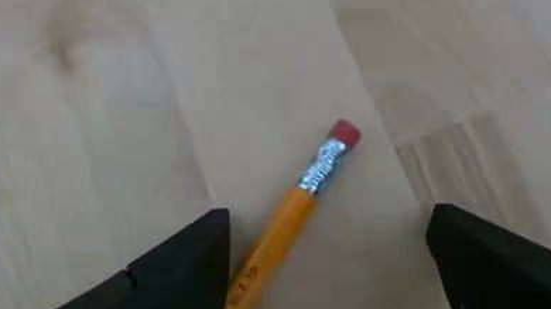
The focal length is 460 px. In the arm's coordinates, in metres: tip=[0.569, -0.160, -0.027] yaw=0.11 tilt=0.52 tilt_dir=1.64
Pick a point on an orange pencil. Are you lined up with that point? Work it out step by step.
Orange pencil: at (286, 216)
Spot straight below the gripper: (329, 222)
Offset right in the image ≈ -0.011 m
Offset up in the image ≈ 0.001 m
Image right, in the arm's axes = (cos(yaw), sin(yaw)) = (cos(0.11), sin(0.11)) = (0.994, 0.110)
Image up, in the arm's axes = (-sin(yaw), cos(yaw)) = (-0.110, 0.994)
Move = offset right * image right + offset up * image up = -0.011 * (0.994, 0.110) + 0.001 * (-0.110, 0.994) = (-0.011, 0.000) m
New position = tip + move = (0.569, -0.160) + (-0.011, 0.000) = (0.558, -0.160) m
Length of the move = sqrt((-0.011)^2 + 0.000^2) = 0.011 m
Lined up (within 0.02 m)? 0.011 < 0.02, so yes
